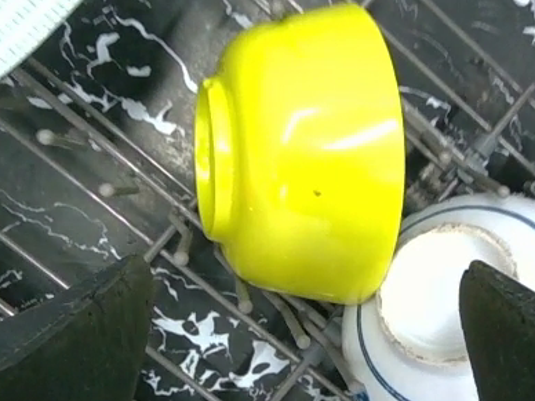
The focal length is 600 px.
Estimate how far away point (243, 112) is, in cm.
18.4
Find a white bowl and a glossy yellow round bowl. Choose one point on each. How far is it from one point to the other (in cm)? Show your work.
White bowl: pixel (508, 232), depth ≈ 20.0 cm
Glossy yellow round bowl: pixel (297, 113), depth ≈ 17.7 cm
Offset across the image ≈ 7.9 cm
Depth offset = 20.0 − 17.7 = 2.3 cm
Straight-line distance = √(offset across the image² + depth offset²) = √(7.9² + 2.3²) = 8.2 cm
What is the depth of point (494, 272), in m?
0.13
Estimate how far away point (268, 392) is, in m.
0.32
